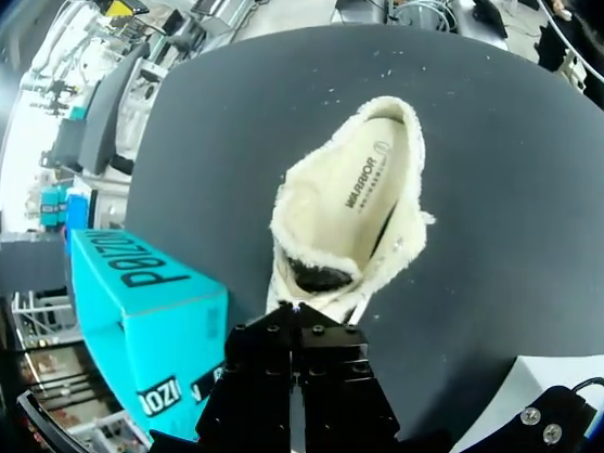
Input: How long would a straight line from pixel (431,262) to the insole @ (359,191) be?
Output: around 0.100 m
Input: Straight-line distance, pixel (465,146) to pixel (451,271)?
Output: around 0.127 m
Input: which is nearer, pixel (321,133) or the insole @ (359,191)
Output: the insole @ (359,191)
Input: Can you tell how far pixel (465,146) is from the camera?
Output: around 0.180 m
Input: What is the depth value of pixel (265,184)?
Output: around 0.276 m
